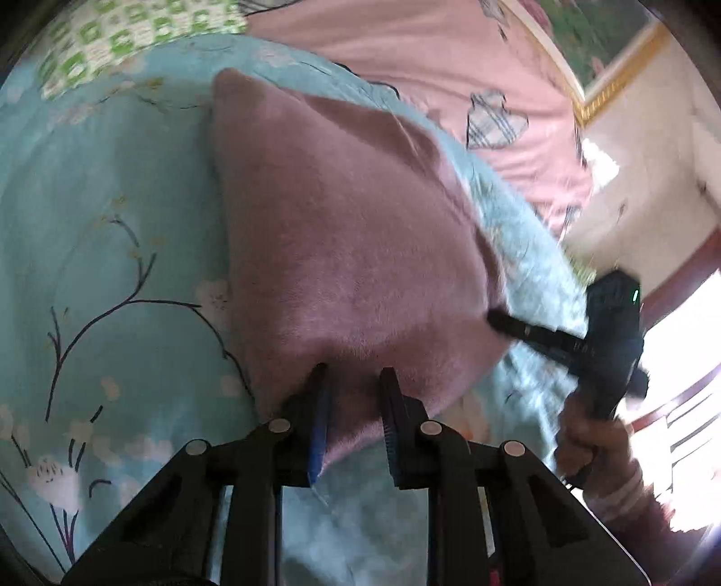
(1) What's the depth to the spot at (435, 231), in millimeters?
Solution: 171 mm or so.
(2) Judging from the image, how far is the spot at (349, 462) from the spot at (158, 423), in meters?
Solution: It's about 0.081 m.
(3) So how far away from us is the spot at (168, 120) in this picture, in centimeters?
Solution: It's roughly 15.6 cm from the lens.
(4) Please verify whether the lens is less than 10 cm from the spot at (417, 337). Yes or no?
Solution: no
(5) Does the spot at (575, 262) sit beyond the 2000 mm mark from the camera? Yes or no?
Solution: no
